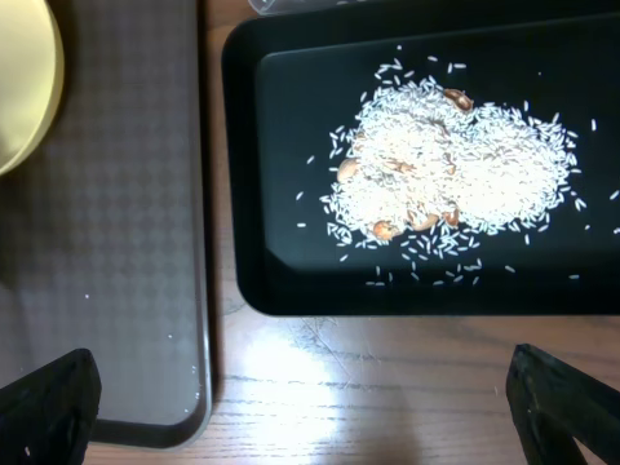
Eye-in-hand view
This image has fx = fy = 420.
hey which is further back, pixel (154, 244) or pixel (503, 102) In this photo, of pixel (154, 244) and pixel (503, 102), the more distant one is pixel (154, 244).
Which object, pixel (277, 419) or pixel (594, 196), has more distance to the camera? As for pixel (277, 419) and pixel (594, 196), the farther away is pixel (277, 419).
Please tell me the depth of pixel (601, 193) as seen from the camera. Pixel (601, 193) has a depth from the camera of 270 millimetres.
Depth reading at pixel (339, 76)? The depth of pixel (339, 76) is 284 millimetres.
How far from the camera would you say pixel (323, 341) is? The camera is separated from pixel (323, 341) by 310 millimetres.
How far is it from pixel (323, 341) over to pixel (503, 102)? The distance of pixel (323, 341) from pixel (503, 102) is about 203 millimetres.
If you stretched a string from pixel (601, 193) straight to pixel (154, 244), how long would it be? Going straight from pixel (601, 193) to pixel (154, 244) covers 309 millimetres.
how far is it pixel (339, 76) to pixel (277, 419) Pixel (339, 76) and pixel (277, 419) sit about 257 millimetres from each other.
